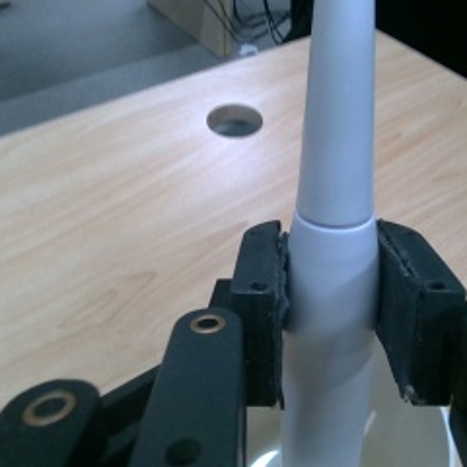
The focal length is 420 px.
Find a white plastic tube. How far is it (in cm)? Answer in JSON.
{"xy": [333, 242], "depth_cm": 8.9}
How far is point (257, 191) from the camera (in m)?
0.319
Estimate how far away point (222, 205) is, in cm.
30.7
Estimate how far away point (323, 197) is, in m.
0.088
